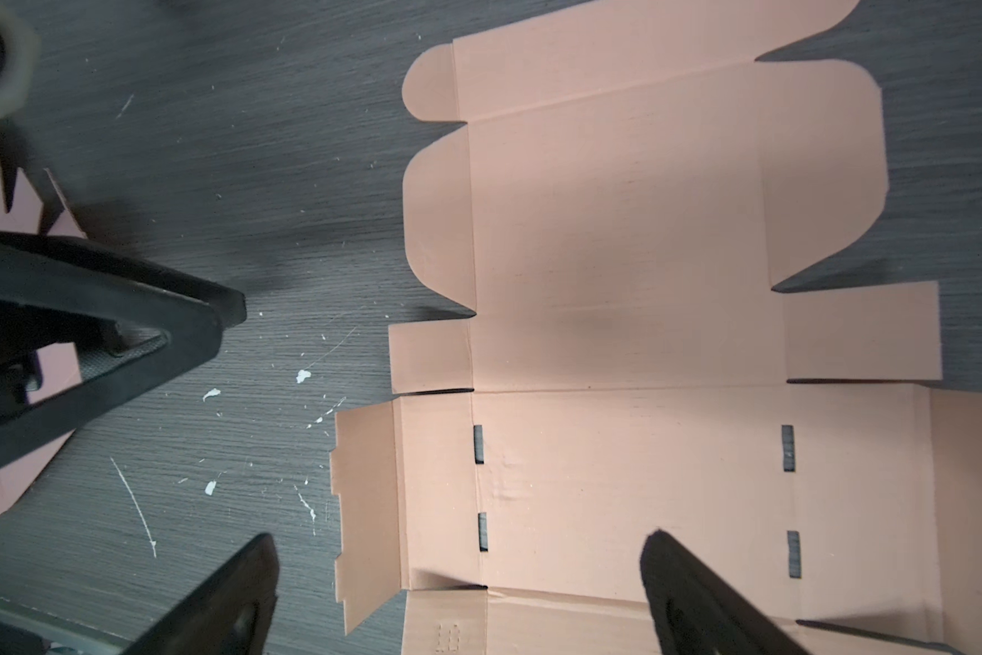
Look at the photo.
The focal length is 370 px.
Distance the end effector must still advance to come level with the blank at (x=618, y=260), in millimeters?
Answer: Approximately 122 millimeters.
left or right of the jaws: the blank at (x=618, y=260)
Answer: Right.
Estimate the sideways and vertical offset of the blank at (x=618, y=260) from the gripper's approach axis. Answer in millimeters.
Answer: Right 80 millimeters / up 35 millimeters.
